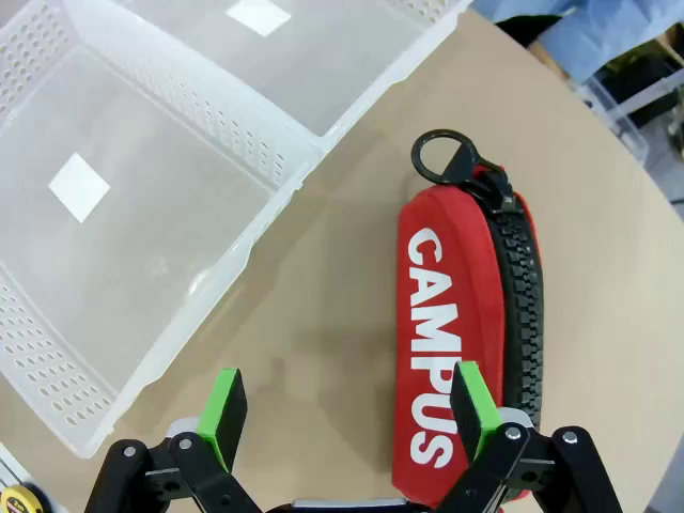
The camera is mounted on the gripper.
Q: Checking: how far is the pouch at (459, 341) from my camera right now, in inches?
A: 8.3 inches
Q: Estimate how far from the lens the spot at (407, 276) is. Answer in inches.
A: 10.0 inches
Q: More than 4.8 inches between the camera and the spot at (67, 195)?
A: Yes
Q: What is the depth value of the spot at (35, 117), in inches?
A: 9.6 inches
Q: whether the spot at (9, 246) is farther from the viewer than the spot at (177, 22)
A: No
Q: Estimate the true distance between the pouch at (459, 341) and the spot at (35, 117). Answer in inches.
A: 14.7 inches
